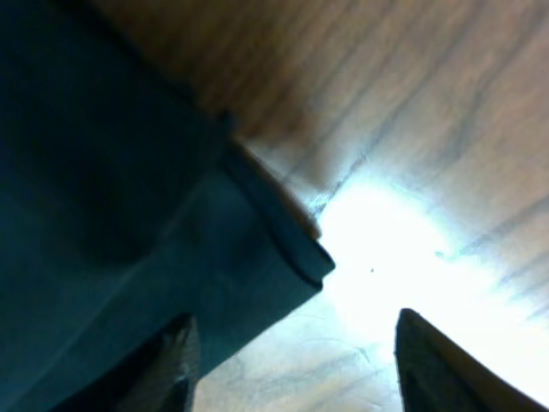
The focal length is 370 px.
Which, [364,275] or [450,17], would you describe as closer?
[450,17]

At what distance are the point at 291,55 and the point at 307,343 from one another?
0.108 metres

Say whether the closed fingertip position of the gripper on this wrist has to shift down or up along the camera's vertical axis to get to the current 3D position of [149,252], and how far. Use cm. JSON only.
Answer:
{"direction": "up", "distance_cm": 1.9}

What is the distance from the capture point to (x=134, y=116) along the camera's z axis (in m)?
0.106

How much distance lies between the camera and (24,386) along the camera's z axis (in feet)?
0.478

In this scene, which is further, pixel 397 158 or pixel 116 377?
pixel 397 158

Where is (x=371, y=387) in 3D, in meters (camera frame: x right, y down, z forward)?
(0.043, 0.081, 0.163)

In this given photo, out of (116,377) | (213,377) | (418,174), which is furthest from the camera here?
(213,377)

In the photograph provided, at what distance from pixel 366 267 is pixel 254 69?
7.9cm

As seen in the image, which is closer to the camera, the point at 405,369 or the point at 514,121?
the point at 405,369

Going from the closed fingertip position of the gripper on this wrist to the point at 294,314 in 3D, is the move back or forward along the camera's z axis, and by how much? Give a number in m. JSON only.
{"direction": "forward", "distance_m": 0.047}

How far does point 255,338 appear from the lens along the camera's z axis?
146 millimetres

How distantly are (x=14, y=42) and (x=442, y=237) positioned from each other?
0.141 metres

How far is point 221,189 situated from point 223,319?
0.053 meters

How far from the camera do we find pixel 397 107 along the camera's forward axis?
0.110 m

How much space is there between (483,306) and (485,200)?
4.9 cm

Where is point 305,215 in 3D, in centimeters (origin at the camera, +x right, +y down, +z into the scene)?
(1.1, 0.3, 12.4)

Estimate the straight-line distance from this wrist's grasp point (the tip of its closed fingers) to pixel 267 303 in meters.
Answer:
0.043

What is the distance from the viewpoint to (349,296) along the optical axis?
0.459 feet

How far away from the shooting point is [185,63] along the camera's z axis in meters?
0.102

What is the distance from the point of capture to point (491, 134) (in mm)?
115

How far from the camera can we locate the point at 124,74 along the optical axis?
0.334 feet

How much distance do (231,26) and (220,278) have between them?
0.080 meters

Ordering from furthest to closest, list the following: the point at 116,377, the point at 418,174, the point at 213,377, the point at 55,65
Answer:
the point at 213,377 > the point at 418,174 > the point at 55,65 > the point at 116,377

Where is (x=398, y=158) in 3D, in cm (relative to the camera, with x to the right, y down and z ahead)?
(4.0, -1.5, 11.7)

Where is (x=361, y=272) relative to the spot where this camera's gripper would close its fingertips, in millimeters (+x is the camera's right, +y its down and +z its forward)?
(27, -10, 41)

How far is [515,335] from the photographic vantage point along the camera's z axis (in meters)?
0.155
